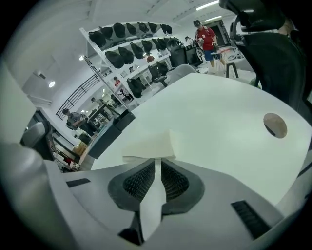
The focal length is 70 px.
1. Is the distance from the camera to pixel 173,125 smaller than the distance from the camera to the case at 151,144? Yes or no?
No.
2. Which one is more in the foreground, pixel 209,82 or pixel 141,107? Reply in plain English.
It looks like pixel 209,82 is nearer.
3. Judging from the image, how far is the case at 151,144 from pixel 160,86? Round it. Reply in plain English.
roughly 114 cm
